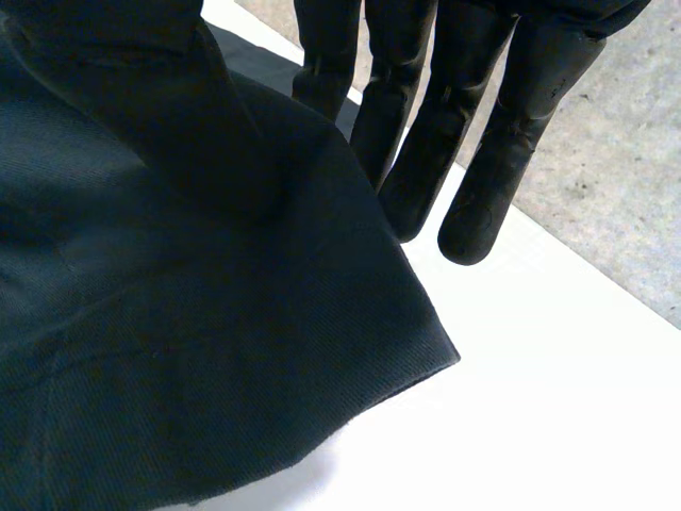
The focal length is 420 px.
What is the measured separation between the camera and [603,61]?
0.521m

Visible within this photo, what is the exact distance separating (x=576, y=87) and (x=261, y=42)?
1.565 feet

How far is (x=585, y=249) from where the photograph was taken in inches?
22.79

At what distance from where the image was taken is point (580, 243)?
1.905 feet

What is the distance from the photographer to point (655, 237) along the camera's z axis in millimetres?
535

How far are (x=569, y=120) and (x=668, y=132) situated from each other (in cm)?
10.9

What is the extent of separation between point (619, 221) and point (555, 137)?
14.0 centimetres

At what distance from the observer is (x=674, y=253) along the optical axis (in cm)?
52.9

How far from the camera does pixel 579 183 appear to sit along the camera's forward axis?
0.565 meters

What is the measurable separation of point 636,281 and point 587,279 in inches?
3.79

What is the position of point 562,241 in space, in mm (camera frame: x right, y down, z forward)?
(320, -15, 591)

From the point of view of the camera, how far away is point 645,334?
1.589 feet

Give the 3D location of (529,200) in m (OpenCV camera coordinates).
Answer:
(0.278, -0.074, 0.602)

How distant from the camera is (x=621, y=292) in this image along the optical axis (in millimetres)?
536

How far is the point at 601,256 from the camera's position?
1.873 ft

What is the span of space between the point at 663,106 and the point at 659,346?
0.286m

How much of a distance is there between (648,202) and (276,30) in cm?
64.9

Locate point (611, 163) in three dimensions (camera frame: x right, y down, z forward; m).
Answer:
(0.357, -0.115, 0.541)
